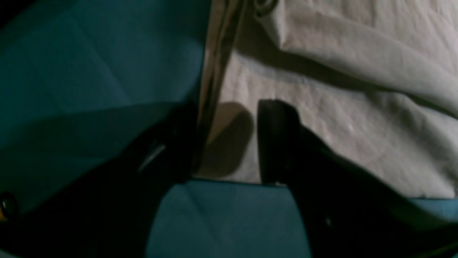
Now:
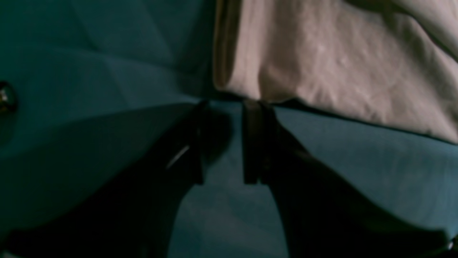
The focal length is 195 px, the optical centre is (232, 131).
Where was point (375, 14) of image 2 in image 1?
[358, 92]
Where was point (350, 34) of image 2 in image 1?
[333, 112]
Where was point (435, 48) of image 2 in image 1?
[428, 115]
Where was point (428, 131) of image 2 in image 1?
[422, 195]
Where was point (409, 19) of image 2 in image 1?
[395, 95]
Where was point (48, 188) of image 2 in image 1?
out of view
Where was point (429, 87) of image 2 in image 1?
[421, 152]
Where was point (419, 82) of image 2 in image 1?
[410, 148]
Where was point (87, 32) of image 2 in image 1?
[83, 136]
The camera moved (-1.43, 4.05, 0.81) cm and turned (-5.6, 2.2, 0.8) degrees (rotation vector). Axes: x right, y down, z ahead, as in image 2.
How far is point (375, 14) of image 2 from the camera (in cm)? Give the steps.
In image 1: (358, 92)
Lens distortion: small
Without the rotation = (358, 92) rotated by (5.6, -2.2, -0.8) degrees = (350, 71)
Disparity in y = 71 - 14 = 57 px
Pixels from centre = 71 - 131 = -60 px
Depth = (focal length * move down - pixels from centre * move ahead) / disparity = (195 * 4.05 - (-60) * 0.81) / 57 = (789.75 - (-48.6)) / 57 = 838.35 / 57 = 14.7 cm
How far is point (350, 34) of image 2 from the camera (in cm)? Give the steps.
In image 1: (333, 112)
Lens distortion: small
Without the rotation = (333, 112) rotated by (5.6, -2.2, -0.8) degrees = (325, 92)
Disparity in y = 92 - 34 = 58 px
Pixels from centre = 92 - 131 = -39 px
Depth = (focal length * move down - pixels from centre * move ahead) / disparity = (195 * 4.05 - (-39) * 0.81) / 58 = (789.75 - (-31.59)) / 58 = 821.34 / 58 = 14.2 cm
